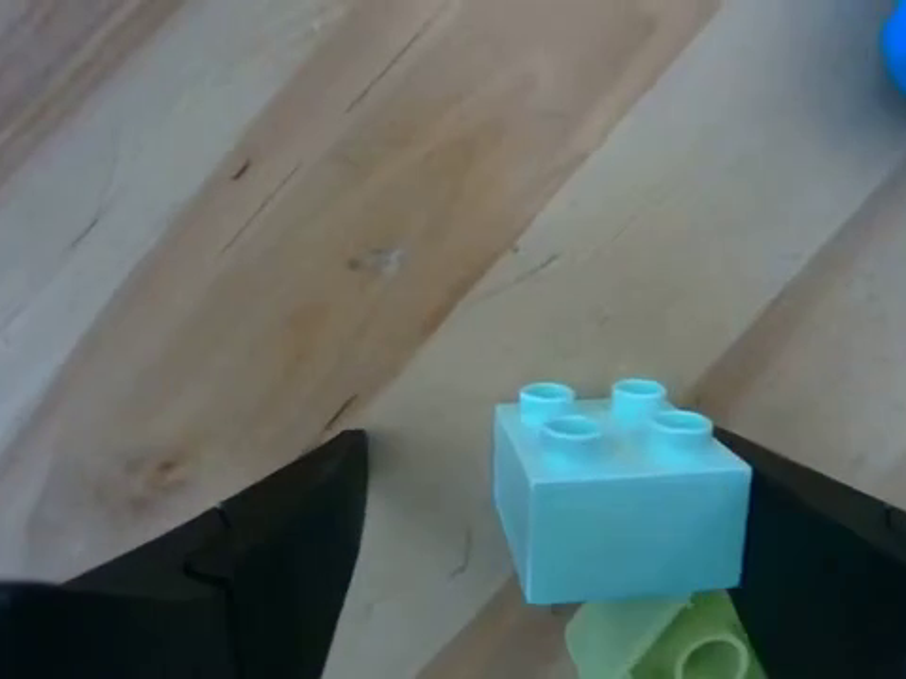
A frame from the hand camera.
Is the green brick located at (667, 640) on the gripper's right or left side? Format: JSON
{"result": "right"}

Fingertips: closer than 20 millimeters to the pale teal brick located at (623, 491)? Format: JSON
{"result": false}

